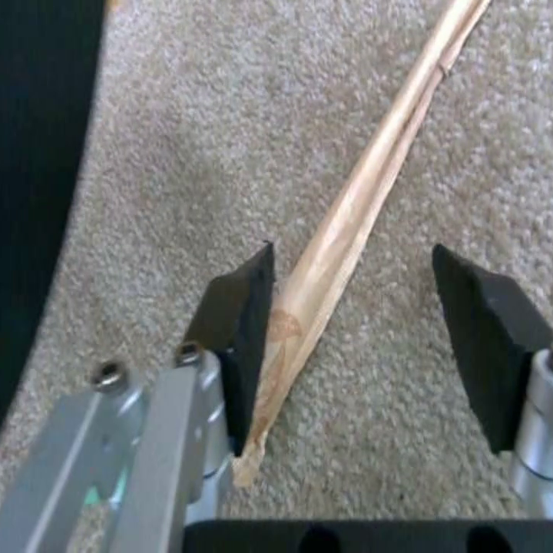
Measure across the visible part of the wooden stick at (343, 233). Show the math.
Real size ≈ 1.9 cm
Opposite edges: (322, 222), (365, 244)
Size in the image = √((365 - 322)² + (244 - 222)²) = 48 px
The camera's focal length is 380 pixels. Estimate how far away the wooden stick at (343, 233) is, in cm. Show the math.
Depth = focal length × real size / size in the image = 380 × 1.9 / 48 = 15.0 cm
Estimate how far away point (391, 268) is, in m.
0.148
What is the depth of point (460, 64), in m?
0.162
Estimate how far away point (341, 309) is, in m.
0.150
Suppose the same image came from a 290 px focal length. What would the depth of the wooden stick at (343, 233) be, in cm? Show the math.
Depth = focal length × real size / size in the image = 290 × 1.9 / 48 = 11.5 cm
